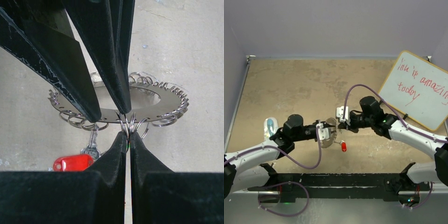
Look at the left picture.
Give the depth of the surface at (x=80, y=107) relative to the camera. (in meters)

Along the camera's viewing axis, the surface at (x=80, y=107) is 0.123 meters out.

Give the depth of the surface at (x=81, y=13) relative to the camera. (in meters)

Along the camera's viewing axis, the surface at (x=81, y=13) is 0.084 meters out.

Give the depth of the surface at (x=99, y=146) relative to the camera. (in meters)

Along the camera's viewing axis, the surface at (x=99, y=146) is 0.265 meters out.

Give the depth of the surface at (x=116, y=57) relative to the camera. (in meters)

Along the camera's viewing axis, the surface at (x=116, y=57) is 0.110 meters out.

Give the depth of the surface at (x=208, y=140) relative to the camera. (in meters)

Along the camera's viewing axis, the surface at (x=208, y=140) is 0.277 meters out.

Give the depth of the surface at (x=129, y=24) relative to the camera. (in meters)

Along the camera's viewing axis, the surface at (x=129, y=24) is 0.129 meters out.

